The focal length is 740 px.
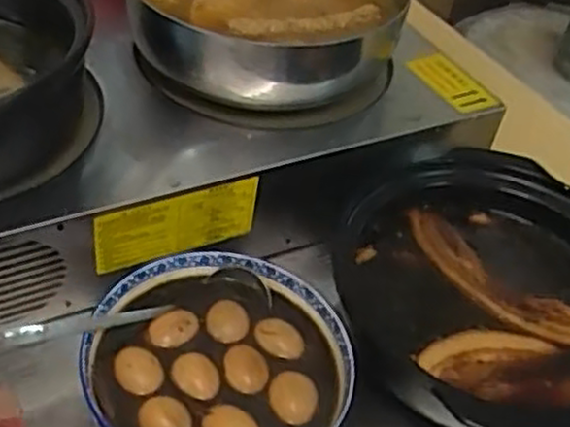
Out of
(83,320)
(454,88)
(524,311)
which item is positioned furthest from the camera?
(454,88)

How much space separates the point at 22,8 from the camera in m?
0.716

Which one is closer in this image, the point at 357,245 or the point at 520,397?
the point at 520,397

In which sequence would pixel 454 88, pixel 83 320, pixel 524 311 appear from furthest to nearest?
pixel 454 88 → pixel 524 311 → pixel 83 320

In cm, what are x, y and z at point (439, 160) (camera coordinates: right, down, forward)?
(15.2, -5.3, 75.9)

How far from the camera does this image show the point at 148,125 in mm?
779

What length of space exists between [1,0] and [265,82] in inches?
11.06

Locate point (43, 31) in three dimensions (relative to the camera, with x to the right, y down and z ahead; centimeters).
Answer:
(-24.7, -18.6, 72.5)

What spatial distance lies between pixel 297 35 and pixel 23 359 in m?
0.414

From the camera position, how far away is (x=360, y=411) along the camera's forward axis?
0.681 m

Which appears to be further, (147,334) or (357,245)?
(357,245)

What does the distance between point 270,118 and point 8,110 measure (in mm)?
271

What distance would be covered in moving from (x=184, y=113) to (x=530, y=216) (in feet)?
1.164

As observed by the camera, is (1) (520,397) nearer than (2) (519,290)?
Yes

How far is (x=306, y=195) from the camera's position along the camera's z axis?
715 millimetres

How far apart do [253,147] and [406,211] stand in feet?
0.535

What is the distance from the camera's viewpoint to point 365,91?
0.761 m

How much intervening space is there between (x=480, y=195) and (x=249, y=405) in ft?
1.067

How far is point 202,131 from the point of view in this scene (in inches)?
29.60

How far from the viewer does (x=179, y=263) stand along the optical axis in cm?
66.8

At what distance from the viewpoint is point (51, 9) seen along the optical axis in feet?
2.329

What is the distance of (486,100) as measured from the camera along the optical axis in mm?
785

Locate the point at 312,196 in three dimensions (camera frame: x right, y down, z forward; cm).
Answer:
(2.5, -1.7, 71.6)
